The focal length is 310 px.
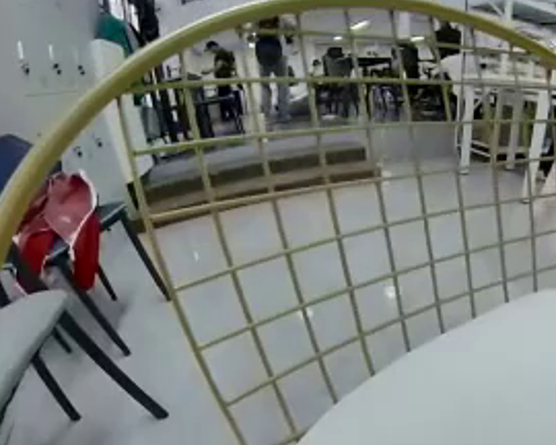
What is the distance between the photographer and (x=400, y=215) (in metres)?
1.75

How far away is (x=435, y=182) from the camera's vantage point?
2172mm

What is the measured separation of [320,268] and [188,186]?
4.819 ft

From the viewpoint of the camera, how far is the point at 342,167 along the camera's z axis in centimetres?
238.4

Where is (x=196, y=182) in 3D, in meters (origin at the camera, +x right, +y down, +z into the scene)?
(-0.594, -0.297, 2.483)

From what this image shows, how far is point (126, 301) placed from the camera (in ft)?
4.65

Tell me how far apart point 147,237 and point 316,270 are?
4.198 feet

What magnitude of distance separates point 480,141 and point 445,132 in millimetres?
354

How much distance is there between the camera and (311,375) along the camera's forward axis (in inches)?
33.13

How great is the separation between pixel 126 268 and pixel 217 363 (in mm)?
999

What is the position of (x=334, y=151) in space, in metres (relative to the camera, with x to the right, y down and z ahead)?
(0.414, -0.559, 2.492)

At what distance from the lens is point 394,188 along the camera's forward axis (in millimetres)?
2138

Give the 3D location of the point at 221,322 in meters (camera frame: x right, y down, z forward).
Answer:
(-0.217, 0.349, 1.147)

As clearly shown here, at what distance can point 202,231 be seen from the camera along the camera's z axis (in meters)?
1.99

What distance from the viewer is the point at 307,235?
1664 millimetres

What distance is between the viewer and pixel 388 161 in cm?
280.8
